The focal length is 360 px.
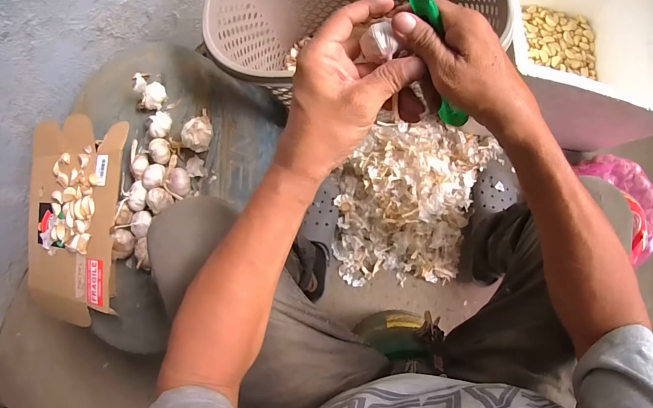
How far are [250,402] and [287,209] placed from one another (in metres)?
0.246

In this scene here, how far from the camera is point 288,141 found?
0.271 m

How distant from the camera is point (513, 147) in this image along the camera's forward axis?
25.5cm

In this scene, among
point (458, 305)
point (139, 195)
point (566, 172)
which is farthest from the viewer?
point (458, 305)

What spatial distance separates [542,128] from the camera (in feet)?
0.786

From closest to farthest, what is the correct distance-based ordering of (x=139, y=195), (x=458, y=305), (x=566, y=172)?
(x=566, y=172)
(x=139, y=195)
(x=458, y=305)

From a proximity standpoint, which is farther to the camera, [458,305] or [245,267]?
[458,305]

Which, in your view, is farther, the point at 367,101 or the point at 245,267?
the point at 245,267

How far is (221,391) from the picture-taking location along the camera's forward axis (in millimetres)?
301

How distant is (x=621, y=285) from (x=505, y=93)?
0.197 m

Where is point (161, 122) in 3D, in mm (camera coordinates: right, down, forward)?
(-275, -145, 545)

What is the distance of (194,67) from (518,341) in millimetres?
649

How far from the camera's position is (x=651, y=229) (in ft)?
2.001

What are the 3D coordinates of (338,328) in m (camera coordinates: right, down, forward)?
(0.014, 0.157, 0.436)

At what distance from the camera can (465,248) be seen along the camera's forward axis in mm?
791

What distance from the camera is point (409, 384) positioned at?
350 millimetres

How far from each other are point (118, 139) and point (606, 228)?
25.98 inches

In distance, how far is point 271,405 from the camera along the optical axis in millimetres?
365

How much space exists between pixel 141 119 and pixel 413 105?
503 mm

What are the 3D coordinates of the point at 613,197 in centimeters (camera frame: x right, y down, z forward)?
(31.2, -2.2, 30.0)

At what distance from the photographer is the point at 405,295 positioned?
0.821 meters

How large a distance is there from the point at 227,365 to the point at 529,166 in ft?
1.048

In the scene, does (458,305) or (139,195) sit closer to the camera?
(139,195)
